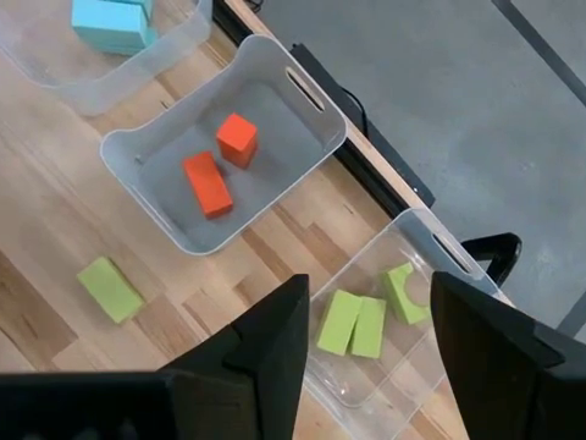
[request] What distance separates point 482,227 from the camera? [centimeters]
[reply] 138.6
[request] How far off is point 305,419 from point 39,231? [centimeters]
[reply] 33.4
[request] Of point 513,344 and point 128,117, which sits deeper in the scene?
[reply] point 128,117
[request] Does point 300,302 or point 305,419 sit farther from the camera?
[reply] point 305,419
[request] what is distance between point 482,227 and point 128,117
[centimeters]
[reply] 128.3
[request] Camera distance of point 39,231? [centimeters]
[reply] 42.9
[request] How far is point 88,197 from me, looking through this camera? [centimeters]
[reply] 44.1
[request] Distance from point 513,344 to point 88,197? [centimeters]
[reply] 45.6
